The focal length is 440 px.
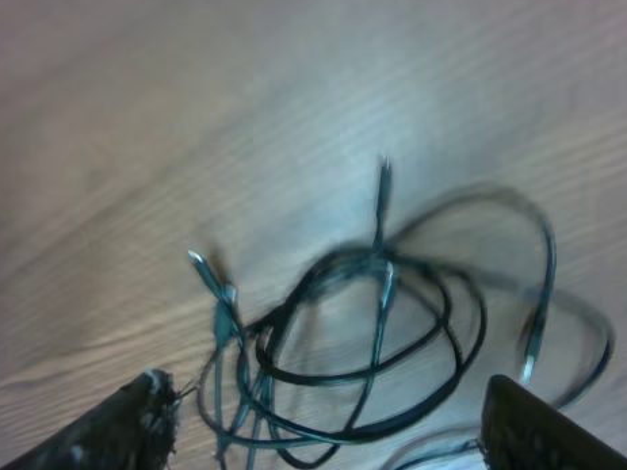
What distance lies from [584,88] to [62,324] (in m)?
0.43

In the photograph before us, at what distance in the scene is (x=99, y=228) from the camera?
353mm

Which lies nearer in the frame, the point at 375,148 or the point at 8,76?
the point at 375,148

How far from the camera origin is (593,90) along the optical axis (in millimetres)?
286

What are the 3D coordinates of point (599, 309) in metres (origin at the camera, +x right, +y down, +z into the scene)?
(0.197, 0.051, 0.291)

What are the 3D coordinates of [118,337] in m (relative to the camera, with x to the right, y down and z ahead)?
(-0.153, 0.081, 0.354)

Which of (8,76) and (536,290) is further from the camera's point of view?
(8,76)

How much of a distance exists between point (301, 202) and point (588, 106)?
209 millimetres

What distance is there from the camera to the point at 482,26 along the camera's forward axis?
0.976 feet

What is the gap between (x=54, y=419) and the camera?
366 millimetres

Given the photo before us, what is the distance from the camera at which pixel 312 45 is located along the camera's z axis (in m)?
0.32

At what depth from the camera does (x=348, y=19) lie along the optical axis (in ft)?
1.03

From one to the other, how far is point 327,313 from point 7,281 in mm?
264

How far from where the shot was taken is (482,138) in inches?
11.82

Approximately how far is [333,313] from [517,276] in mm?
133

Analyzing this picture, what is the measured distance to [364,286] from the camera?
1.044 feet

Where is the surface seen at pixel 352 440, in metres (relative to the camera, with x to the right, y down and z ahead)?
(0.030, 0.153, 0.324)

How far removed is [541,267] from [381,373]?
13.6 centimetres

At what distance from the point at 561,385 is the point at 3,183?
0.45 m

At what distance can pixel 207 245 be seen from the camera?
33.8 cm

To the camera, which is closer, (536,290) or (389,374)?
(536,290)
